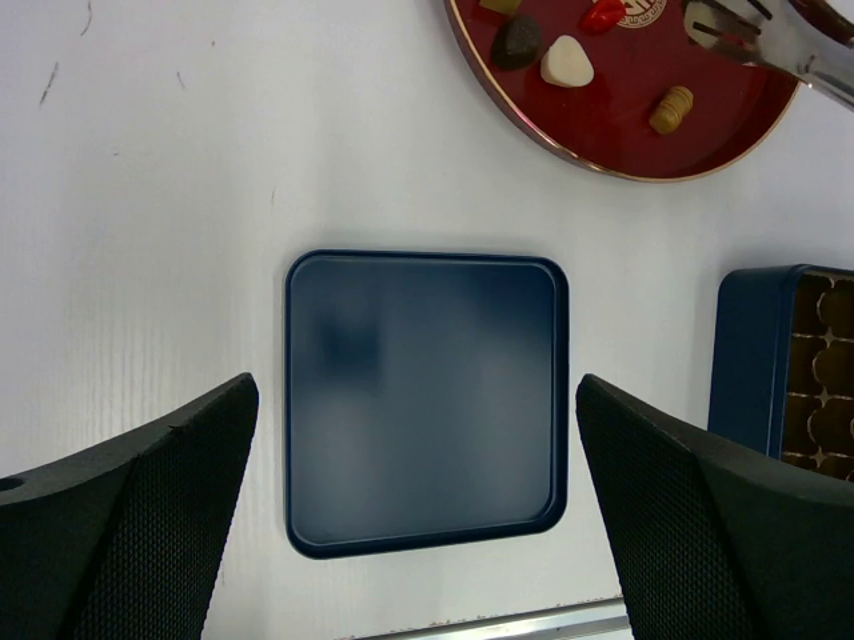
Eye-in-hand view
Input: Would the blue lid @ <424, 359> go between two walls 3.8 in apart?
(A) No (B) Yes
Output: A
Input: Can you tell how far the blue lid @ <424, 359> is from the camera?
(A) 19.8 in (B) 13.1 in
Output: B
